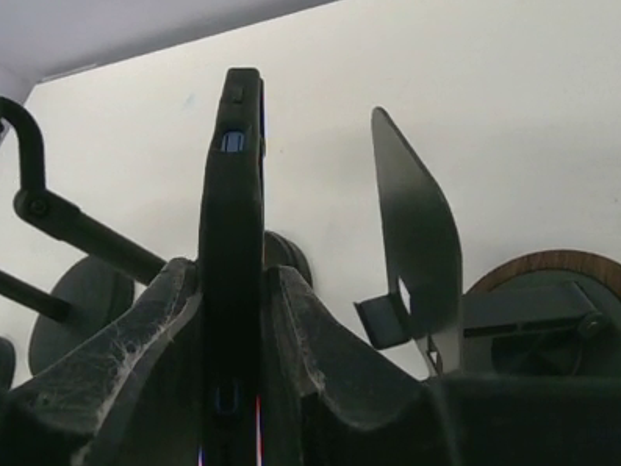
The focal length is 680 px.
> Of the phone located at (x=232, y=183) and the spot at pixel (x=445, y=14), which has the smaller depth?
phone located at (x=232, y=183)
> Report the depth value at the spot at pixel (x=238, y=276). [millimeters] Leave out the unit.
122
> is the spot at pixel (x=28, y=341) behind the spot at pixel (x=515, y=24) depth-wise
yep
